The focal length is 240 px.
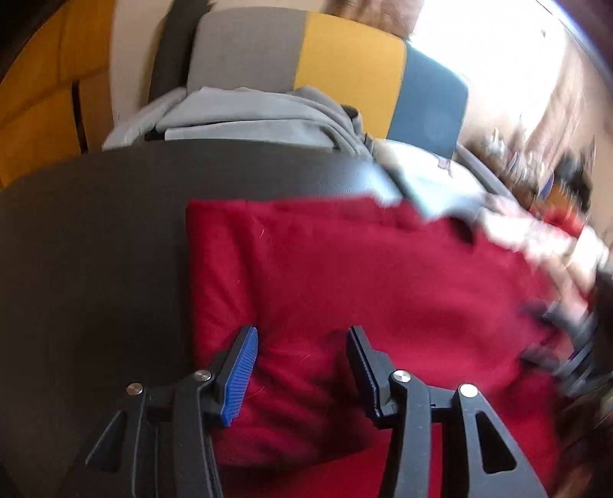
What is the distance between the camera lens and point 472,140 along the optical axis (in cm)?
102.5

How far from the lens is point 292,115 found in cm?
51.4

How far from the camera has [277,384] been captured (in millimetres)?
104

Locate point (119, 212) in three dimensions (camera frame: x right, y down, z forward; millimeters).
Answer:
(-184, -58, 181)

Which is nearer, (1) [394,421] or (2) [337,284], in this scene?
(1) [394,421]

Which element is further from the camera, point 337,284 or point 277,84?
point 277,84

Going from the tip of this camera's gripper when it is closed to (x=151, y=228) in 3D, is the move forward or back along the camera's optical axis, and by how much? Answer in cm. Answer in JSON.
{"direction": "forward", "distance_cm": 4.7}

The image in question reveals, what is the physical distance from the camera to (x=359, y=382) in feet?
0.279

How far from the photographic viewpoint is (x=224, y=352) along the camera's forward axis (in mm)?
91

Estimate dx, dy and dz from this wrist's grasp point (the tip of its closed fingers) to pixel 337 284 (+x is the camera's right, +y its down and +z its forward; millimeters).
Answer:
(22, -26, 12)

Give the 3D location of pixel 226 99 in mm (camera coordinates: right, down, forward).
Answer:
(-215, -486, 521)

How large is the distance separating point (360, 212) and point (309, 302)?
0.330 feet

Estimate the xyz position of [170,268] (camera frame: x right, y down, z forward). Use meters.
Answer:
(-0.100, -0.001, 0.160)

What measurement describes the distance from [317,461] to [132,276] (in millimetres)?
174

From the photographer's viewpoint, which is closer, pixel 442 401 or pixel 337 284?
pixel 442 401

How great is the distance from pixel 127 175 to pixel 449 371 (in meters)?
0.368

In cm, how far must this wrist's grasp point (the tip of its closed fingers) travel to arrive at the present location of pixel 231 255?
6.2

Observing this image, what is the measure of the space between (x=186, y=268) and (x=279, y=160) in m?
0.201

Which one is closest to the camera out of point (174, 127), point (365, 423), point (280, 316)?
point (365, 423)

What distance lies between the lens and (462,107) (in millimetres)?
665

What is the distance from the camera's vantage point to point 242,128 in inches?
18.27

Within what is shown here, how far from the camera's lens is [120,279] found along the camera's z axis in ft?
0.471

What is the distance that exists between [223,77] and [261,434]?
0.931 m

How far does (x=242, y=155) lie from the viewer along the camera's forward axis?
28.1cm

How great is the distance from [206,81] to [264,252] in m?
0.849

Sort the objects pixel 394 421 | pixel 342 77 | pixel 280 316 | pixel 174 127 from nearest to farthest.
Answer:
pixel 394 421 < pixel 280 316 < pixel 174 127 < pixel 342 77

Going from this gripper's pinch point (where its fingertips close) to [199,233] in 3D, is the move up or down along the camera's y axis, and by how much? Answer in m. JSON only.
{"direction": "up", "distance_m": 0.058}
